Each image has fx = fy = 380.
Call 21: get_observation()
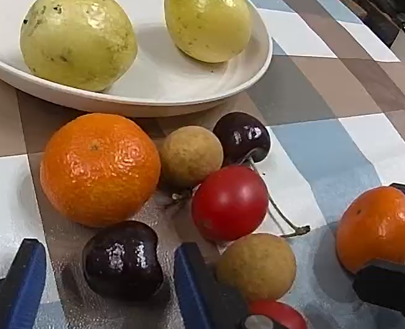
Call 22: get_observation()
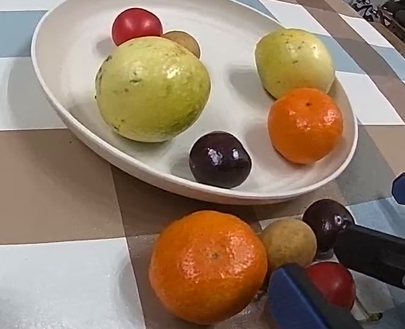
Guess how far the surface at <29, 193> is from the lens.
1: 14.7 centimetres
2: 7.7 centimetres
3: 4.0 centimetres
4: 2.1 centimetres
1

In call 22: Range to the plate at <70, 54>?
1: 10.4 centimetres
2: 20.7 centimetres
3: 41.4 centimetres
2

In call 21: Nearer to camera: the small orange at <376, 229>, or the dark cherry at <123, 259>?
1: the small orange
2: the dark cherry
2

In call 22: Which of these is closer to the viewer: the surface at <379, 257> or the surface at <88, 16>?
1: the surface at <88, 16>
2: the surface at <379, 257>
2

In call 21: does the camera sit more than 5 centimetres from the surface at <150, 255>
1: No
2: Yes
2

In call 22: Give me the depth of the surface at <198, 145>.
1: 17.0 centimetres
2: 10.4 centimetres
1

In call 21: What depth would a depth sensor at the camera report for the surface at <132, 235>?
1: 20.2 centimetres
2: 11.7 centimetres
2

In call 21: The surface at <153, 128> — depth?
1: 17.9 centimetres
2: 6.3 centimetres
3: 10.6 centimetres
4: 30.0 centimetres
1

